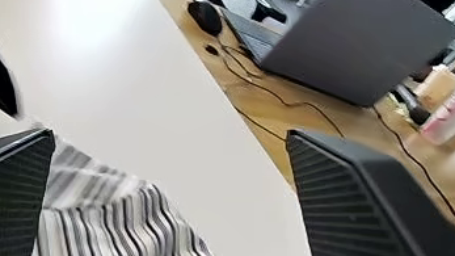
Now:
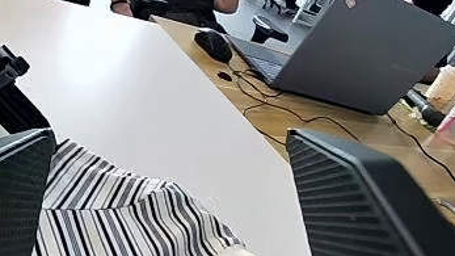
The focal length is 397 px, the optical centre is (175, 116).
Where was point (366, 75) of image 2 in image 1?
[357, 65]
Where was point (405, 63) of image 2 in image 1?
[399, 58]
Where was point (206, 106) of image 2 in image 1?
[185, 79]
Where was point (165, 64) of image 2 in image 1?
[150, 30]
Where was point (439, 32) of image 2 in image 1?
[438, 29]
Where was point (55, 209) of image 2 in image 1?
hidden
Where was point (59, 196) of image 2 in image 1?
hidden
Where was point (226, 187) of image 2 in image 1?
[190, 164]
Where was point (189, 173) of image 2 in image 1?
[153, 146]
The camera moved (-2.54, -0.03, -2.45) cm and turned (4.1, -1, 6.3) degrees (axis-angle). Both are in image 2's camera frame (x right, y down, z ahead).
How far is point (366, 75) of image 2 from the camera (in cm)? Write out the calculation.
Match in image 1: (357, 65)
Lens distortion: small
Corrected for the turn = (357, 65) rotated by (-4.1, 1, -6.3) degrees = (359, 73)
Parallax in x = 359 − 366 = -7 px, too small to triangulate
Estimated depth ≈ 81.7 cm
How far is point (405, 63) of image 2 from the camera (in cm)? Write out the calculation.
Match in image 1: (399, 58)
Lens distortion: small
Corrected for the turn = (399, 58) rotated by (-4.1, 1, -6.3) degrees = (400, 62)
Parallax in x = 400 − 405 = -5 px, too small to triangulate
Estimated depth ≈ 81.8 cm
